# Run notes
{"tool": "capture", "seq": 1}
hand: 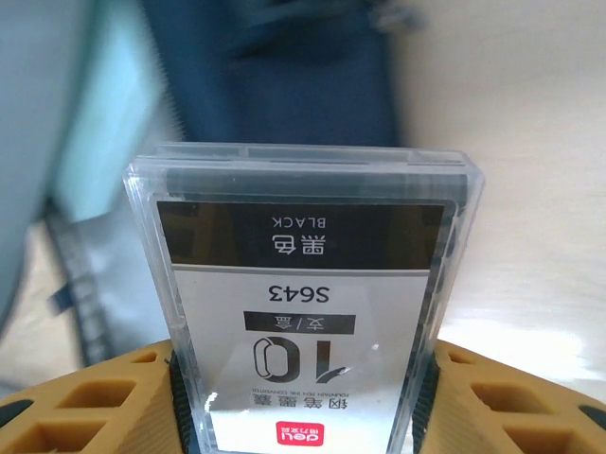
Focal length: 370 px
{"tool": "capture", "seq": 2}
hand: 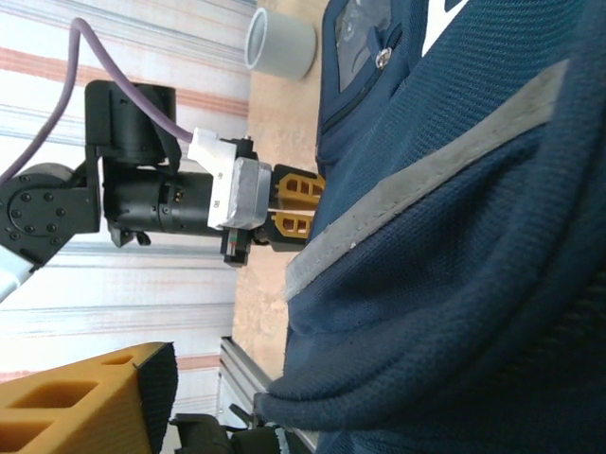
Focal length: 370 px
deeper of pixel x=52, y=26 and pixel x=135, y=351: Pixel x=52, y=26
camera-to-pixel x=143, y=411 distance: 78 mm
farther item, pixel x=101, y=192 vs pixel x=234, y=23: Pixel x=234, y=23
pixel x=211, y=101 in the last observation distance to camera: 726 mm
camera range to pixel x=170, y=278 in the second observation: 712 mm
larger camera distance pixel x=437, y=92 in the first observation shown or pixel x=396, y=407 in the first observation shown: Pixel x=437, y=92 in the first observation shown
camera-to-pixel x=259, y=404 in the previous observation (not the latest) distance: 87 mm
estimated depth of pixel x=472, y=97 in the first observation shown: 195 mm
